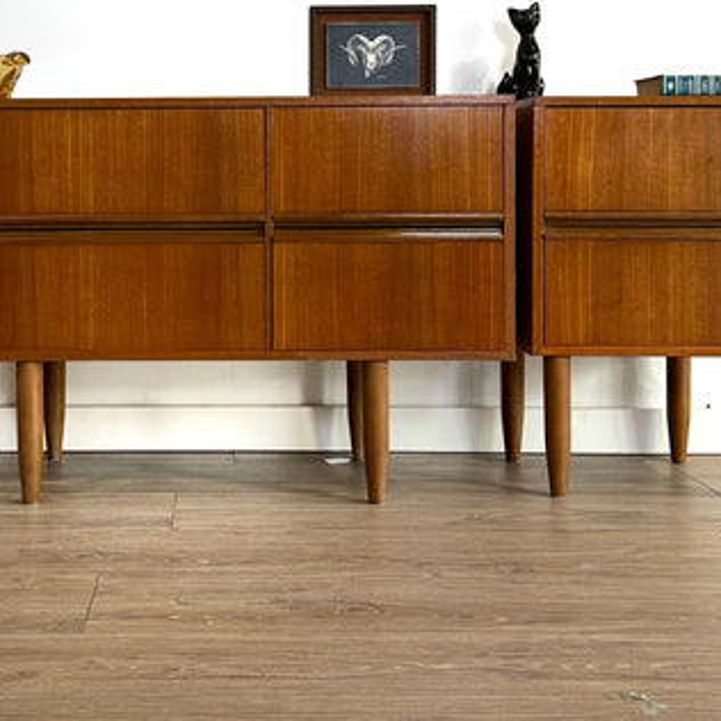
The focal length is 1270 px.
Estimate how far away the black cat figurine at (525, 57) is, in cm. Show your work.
Endpoints: (520, 8), (520, 100)
Real span ≈ 20.1 cm
Span in pixels = 100 − 8 = 92 px
Depth = focal length × real span / span in pixels = 1270 × 20.1 / 92 = 277.5 cm
